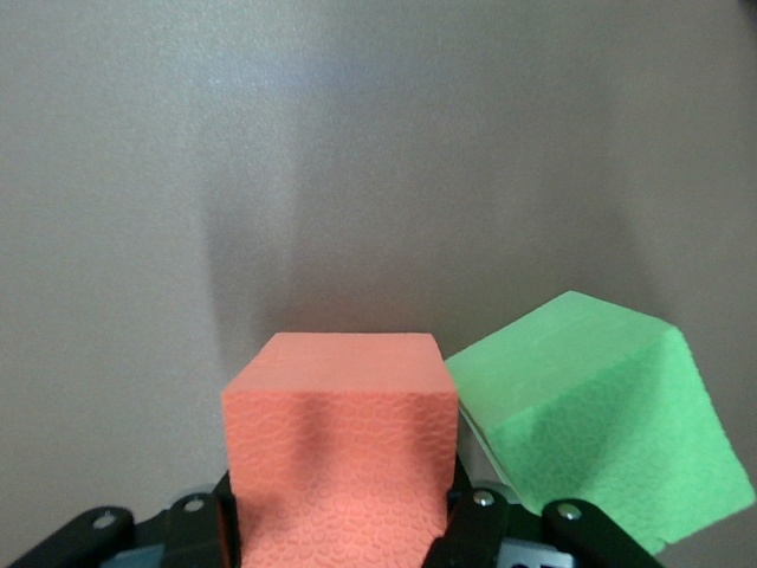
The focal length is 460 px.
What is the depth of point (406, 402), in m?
0.112
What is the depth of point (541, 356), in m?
0.146
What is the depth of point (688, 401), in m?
0.123
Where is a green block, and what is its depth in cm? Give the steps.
Location: (584, 397)
Opposite edges: (506, 474), (699, 379)
Size in pixels = sqrt((699 - 506)^2 + (474 - 379)^2) = 215 px
Real size: about 5.8 cm
Depth = focal length * real size / size in pixels = 460 * 5.8 / 215 = 12.4 cm
